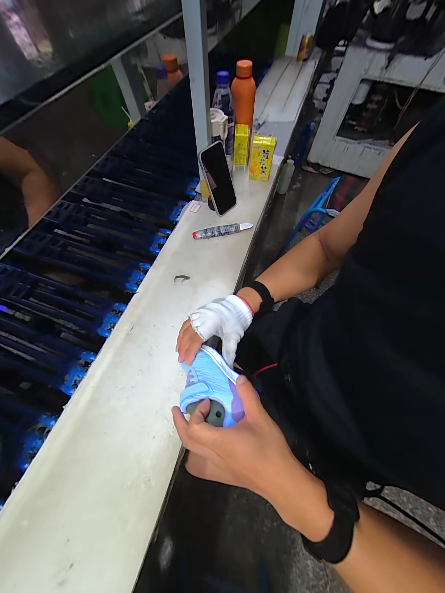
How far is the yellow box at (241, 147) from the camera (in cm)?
63.3
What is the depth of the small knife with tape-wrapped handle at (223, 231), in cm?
54.4
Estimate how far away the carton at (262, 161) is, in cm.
60.5
